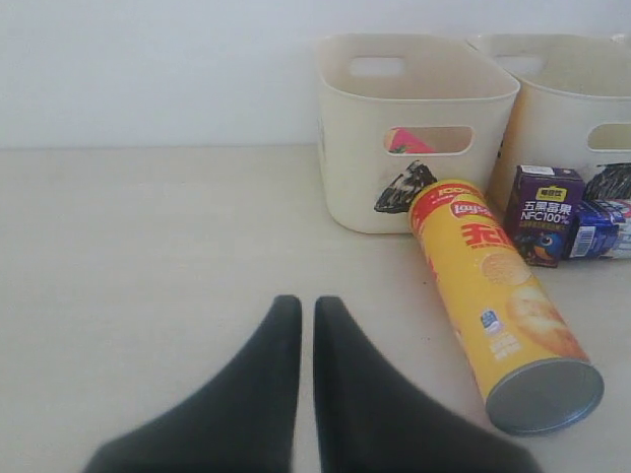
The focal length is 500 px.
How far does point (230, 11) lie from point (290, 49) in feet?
0.27

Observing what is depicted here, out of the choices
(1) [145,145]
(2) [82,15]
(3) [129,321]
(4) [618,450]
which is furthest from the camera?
(1) [145,145]

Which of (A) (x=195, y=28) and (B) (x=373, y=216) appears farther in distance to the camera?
(A) (x=195, y=28)

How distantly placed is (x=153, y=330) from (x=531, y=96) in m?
0.38

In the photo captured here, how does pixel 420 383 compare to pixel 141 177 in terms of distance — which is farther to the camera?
pixel 141 177

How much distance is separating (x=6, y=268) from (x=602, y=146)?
55.7 cm

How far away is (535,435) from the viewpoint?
31.9 cm

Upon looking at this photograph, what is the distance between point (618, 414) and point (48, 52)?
2.146 ft

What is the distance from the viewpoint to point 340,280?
1.443 ft

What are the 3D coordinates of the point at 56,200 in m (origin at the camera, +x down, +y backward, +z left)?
(-0.040, -0.551, 0.284)

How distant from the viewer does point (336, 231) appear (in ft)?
1.66

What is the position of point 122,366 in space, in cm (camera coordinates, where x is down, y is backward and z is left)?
(9.2, -36.0, 13.6)

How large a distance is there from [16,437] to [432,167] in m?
0.37

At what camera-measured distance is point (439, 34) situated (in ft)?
2.04

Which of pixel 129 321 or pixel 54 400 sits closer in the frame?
pixel 54 400

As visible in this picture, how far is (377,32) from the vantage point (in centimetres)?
61.2

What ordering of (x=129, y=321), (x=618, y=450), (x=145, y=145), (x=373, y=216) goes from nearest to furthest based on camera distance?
(x=618, y=450) → (x=129, y=321) → (x=373, y=216) → (x=145, y=145)

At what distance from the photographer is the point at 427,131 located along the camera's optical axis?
0.53 metres

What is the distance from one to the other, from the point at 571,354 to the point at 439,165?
0.696 feet

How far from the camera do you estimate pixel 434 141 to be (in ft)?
1.73

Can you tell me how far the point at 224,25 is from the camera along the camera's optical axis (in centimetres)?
58.5

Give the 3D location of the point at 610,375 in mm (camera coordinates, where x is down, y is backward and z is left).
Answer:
(96, -357, -205)

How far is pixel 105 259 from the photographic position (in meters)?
0.46
